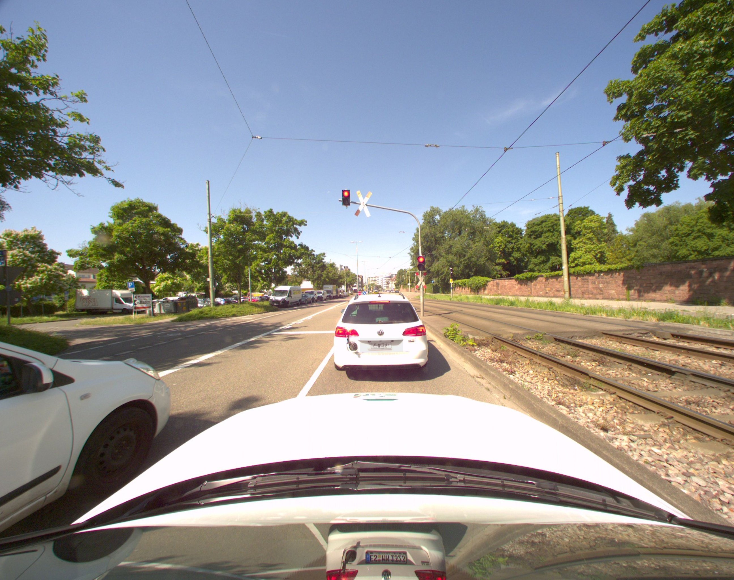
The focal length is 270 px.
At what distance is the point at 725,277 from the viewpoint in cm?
1143

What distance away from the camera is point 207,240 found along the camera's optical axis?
2384cm

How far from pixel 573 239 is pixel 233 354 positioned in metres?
89.4

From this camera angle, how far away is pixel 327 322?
13553 millimetres

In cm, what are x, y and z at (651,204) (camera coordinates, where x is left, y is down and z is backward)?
(-1332, -395, -1309)

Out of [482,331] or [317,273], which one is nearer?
[482,331]

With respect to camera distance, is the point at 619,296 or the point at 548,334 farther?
the point at 619,296

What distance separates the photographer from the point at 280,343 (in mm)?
8231

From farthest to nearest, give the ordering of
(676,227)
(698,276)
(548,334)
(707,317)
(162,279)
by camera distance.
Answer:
(676,227) → (162,279) → (698,276) → (707,317) → (548,334)

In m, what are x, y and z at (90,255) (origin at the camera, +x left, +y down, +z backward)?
(21.27, -2.46, -20.75)

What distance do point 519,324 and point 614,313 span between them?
389 centimetres

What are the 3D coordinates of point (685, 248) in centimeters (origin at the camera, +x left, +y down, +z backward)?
(-5708, -710, -5004)

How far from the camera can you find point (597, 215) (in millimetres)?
67197

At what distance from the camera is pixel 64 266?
30.3 meters

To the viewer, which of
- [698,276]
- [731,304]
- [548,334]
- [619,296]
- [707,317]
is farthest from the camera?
[619,296]

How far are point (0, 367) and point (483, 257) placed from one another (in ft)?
178

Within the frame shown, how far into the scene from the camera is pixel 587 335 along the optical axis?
7.81 m

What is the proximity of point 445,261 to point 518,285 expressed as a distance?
24331 mm

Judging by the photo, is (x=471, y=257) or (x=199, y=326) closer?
(x=199, y=326)

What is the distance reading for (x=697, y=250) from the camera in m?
48.5

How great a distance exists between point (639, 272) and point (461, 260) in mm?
35016

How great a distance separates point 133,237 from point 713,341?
113ft

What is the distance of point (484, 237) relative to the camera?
52458 millimetres
